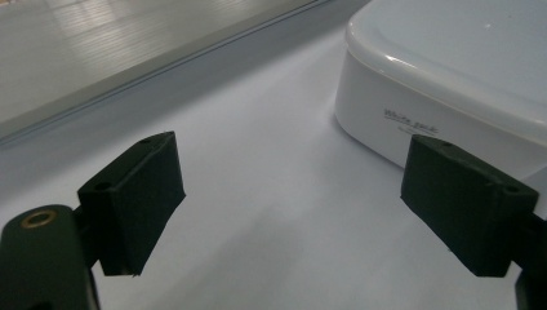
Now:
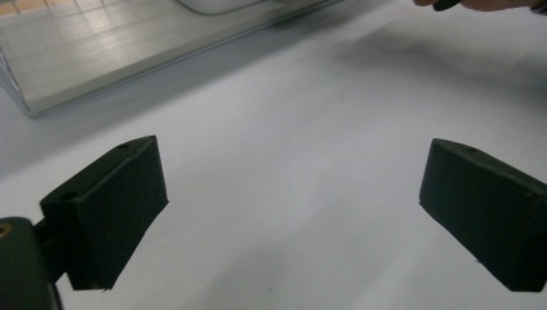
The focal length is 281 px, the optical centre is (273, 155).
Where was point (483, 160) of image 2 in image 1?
on the gripper
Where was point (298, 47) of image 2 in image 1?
[305, 51]
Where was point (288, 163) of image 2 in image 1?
[298, 208]
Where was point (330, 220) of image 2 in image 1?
[355, 290]
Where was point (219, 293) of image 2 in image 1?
out of view
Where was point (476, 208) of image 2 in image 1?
on the gripper
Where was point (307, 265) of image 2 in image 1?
out of view
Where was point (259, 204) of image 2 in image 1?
[265, 269]
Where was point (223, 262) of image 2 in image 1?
out of view
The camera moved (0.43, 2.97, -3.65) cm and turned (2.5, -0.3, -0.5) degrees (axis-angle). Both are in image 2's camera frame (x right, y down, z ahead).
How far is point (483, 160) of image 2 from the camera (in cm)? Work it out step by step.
In image 1: it moves with the camera, so can't triangulate
Depth by eye ~ 7.5 cm
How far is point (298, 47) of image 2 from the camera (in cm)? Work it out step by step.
In image 1: (305, 51)
Lens distortion: small
Without the rotation = (305, 51) rotated by (-2.5, 0.3, 0.5) degrees = (307, 65)
Disparity in y = 65 - 47 = 18 px
Pixels from centre = 65 - 155 = -90 px
Depth = (focal length * move down - pixels from centre * move ahead) / disparity = (281 * 2.97 - (-90) * (-3.65)) / 18 = (834.57 - 328.5) / 18 = 506.07 / 18 = 28.1 cm
